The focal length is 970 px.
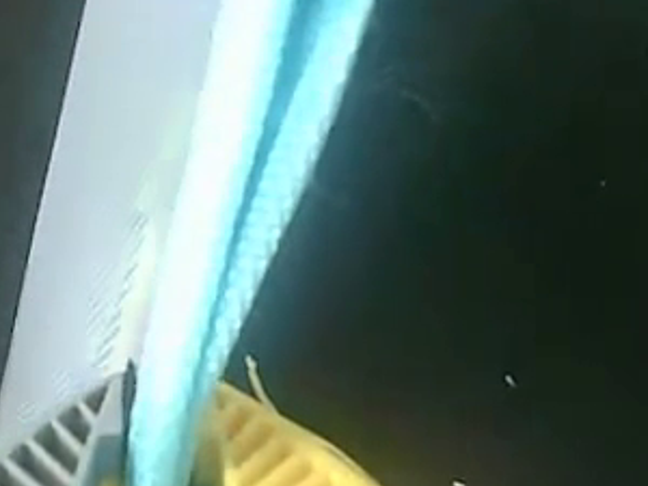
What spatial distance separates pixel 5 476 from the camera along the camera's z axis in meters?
0.102

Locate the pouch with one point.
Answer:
[197,70]

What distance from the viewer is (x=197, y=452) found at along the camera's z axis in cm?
12.2

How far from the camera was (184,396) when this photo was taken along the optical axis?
0.122 metres

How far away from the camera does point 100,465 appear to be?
0.364 feet
